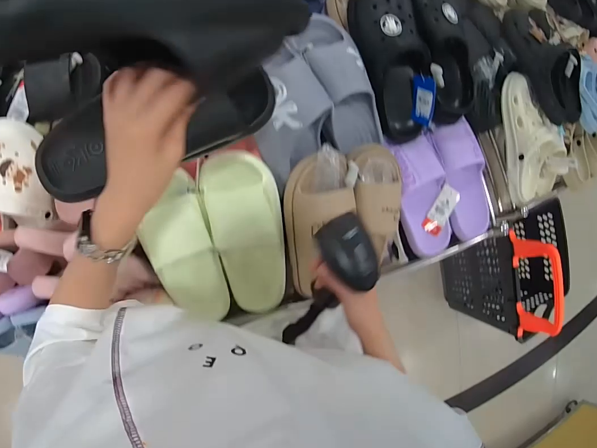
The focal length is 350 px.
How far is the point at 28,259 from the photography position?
0.463 metres

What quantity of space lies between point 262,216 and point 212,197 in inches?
3.00

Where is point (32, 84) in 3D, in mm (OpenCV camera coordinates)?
(-405, -221, 395)

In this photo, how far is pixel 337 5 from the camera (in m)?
0.531

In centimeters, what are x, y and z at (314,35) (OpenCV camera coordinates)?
(4.2, -29.0, 49.4)

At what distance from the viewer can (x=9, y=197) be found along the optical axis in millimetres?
427

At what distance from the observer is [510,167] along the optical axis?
601 mm

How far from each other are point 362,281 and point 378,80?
32.2 centimetres

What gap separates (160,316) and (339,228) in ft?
0.691

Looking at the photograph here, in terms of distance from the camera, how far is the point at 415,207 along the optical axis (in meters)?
0.589

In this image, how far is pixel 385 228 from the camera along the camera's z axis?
532 mm

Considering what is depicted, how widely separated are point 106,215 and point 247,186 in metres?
0.249

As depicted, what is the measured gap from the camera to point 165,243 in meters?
0.457

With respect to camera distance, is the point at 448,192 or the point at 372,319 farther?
the point at 448,192

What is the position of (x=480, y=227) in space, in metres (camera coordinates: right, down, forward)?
(0.356, 0.015, 0.606)

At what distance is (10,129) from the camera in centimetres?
40.3

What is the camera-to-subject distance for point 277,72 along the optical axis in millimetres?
457

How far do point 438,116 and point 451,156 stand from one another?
0.080 meters

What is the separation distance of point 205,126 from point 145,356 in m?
0.216
